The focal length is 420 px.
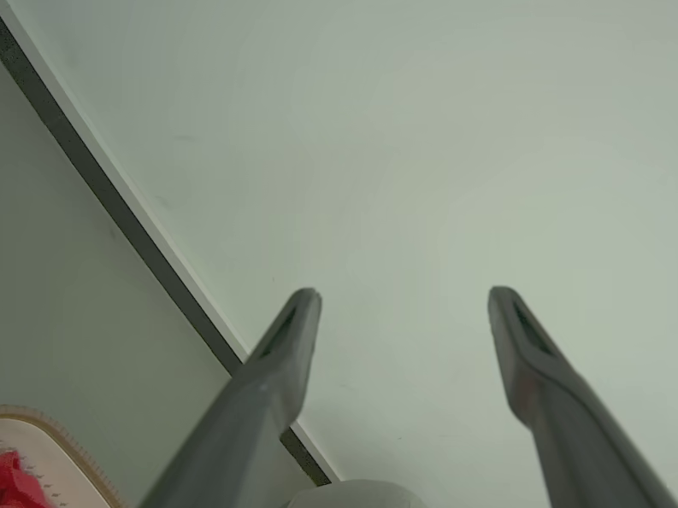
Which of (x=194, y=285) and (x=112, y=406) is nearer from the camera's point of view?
(x=112, y=406)

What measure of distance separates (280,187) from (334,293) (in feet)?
0.715

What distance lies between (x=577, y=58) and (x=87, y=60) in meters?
0.723

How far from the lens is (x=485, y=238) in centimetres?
71.0

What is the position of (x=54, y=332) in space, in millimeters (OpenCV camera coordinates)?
(-384, 108, 605)

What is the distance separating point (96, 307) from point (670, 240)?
3.167 feet

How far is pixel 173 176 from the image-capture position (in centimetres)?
72.8

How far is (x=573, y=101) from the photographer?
23.57 inches

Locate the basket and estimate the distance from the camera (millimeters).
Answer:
(61,445), 411 millimeters

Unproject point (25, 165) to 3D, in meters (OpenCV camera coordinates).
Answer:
(-0.453, -0.129, 0.655)

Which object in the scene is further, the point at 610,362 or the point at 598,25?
the point at 610,362

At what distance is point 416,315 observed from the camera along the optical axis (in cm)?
79.4

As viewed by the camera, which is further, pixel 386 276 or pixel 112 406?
pixel 386 276

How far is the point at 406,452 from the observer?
3.142ft

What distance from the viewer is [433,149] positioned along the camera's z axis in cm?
65.7

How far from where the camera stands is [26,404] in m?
0.535

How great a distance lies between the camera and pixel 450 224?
708 mm

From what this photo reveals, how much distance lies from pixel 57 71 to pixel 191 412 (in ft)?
1.938
